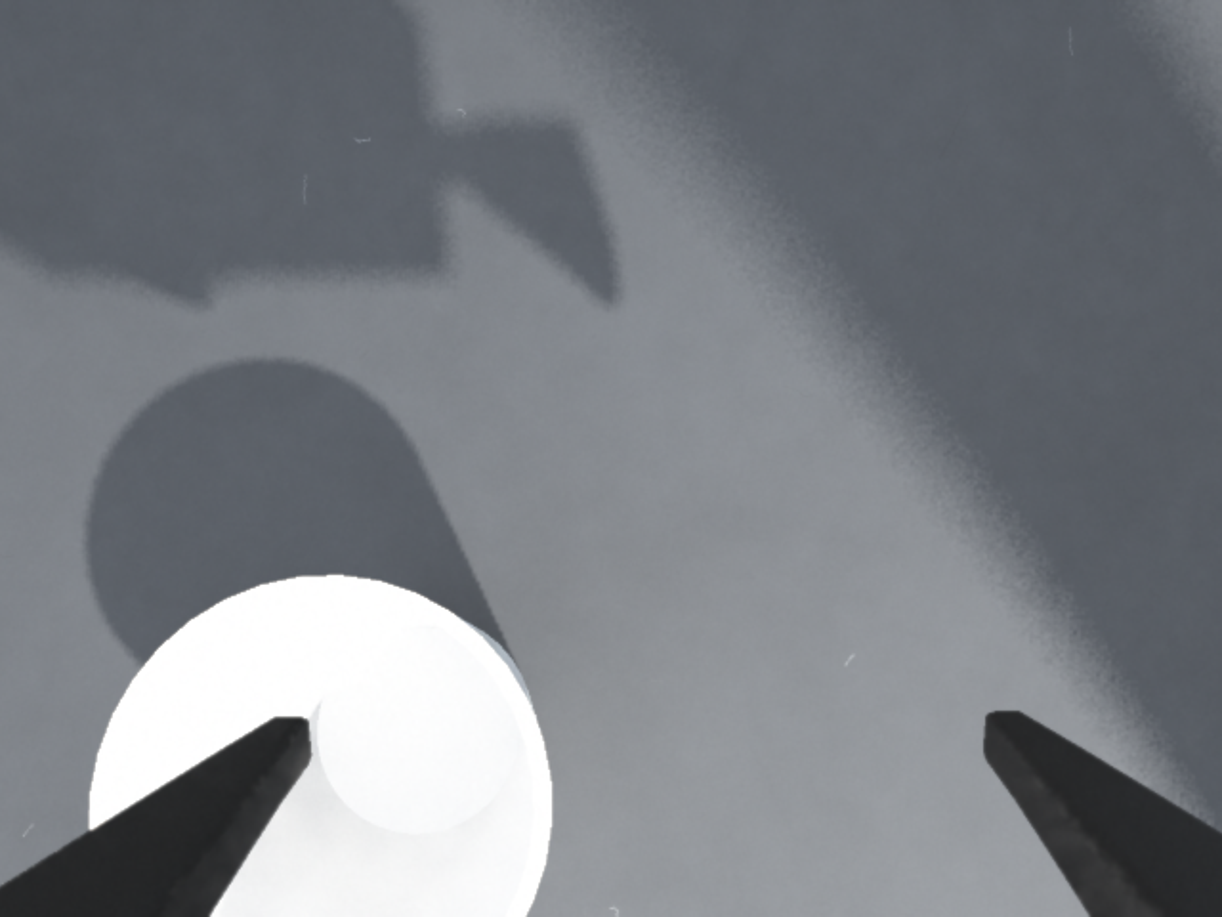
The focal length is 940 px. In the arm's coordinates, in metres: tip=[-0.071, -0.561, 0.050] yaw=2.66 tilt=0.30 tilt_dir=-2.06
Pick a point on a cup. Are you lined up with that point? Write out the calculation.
Cup: at (382, 751)
Where the gripper would land: (645, 640)
Gap right in the image: about -0.067 m
Gap up in the image: about -0.027 m
Image right, in the arm's axes = (cos(yaw), sin(yaw)) = (cos(2.66), sin(2.66)) = (-0.886, 0.463)
Image up, in the arm's axes = (-sin(yaw), cos(yaw)) = (-0.463, -0.886)
Move = gap right * image right + gap up * image up = -0.067 * (-0.886, 0.463) + (-0.027) * (-0.463, -0.886) = (0.072, -0.007) m
Target = tip + move = (-0.071, -0.561) + (0.072, -0.007) = (0.001, -0.568) m
Distance to move = sqrt(0.072^2 + (-0.007)^2) = 0.072 m
Lined up (within 0.02 m)? 0.072 >= 0.02, so no
